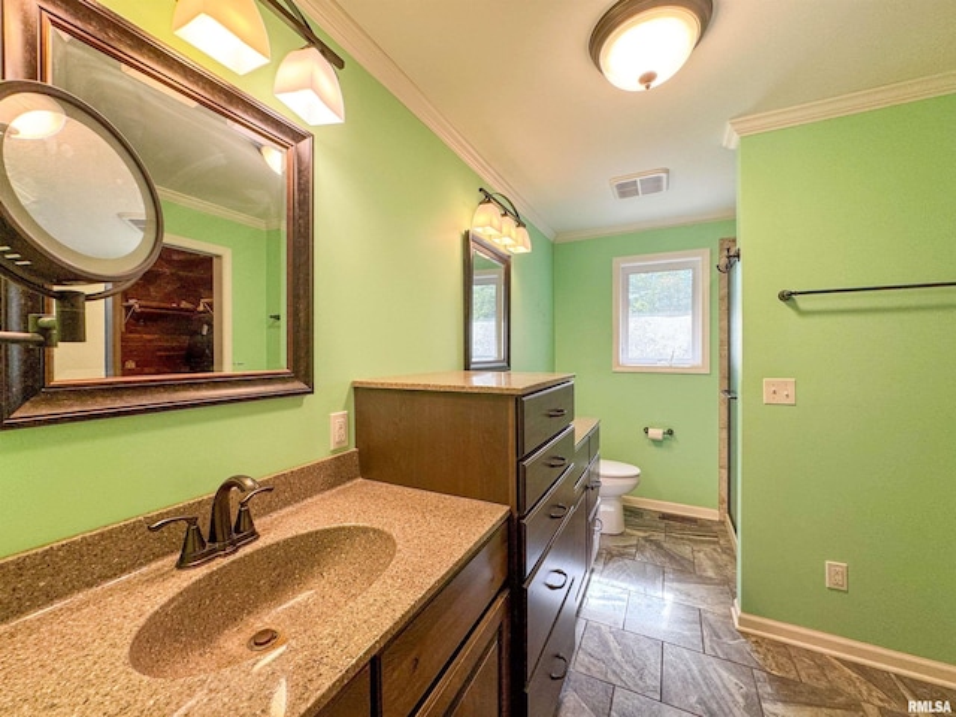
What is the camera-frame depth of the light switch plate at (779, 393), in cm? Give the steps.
Edge pixels: (762, 391), (795, 391)
Actual size across the view: about 15.2 cm
Size in the image = 795 - 762 = 33 px
Focal length: about 370 px
Distance from the camera = focal length * actual size / size in the image = 370 * 15.2 / 33 = 170.4 cm
